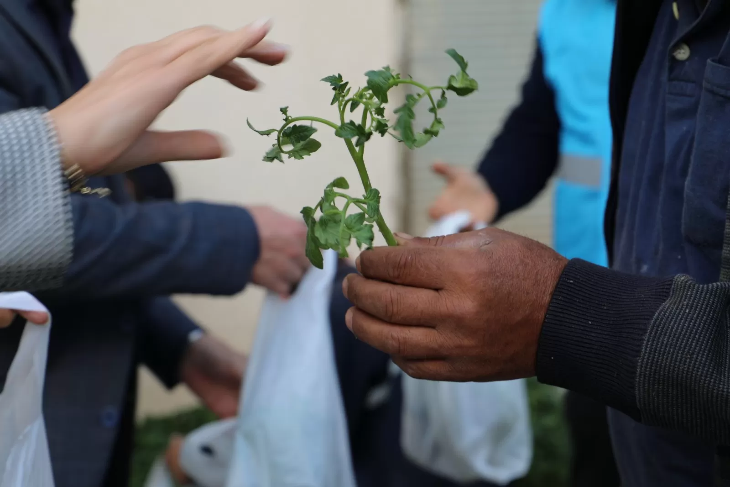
The ribbed cuff seen at (x=598, y=332) has a width of 2.8 inches.
The distance from the camera to the gold bracelet seen at (x=75, y=169) comes out to 24.8 inches.
The segment joining the gold bracelet seen at (x=75, y=169) and the ribbed cuff seen at (x=598, y=332) has a length of 12.4 inches.
The camera is separated from the plant stem seen at (x=357, y=164) by 25.3 inches.
